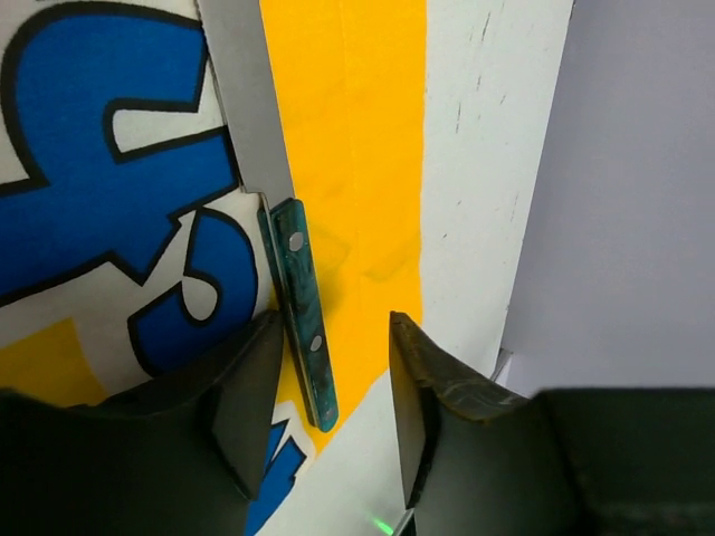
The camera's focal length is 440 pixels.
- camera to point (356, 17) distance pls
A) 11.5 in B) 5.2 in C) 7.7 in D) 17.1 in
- B) 5.2 in
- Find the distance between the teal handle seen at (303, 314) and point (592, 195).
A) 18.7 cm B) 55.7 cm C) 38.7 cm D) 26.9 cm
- C) 38.7 cm
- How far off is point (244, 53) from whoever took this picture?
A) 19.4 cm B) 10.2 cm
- B) 10.2 cm
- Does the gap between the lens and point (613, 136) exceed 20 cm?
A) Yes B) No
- A) Yes
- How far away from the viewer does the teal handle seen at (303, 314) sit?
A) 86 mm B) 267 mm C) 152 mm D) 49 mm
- C) 152 mm
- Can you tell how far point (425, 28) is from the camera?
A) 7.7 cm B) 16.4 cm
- B) 16.4 cm
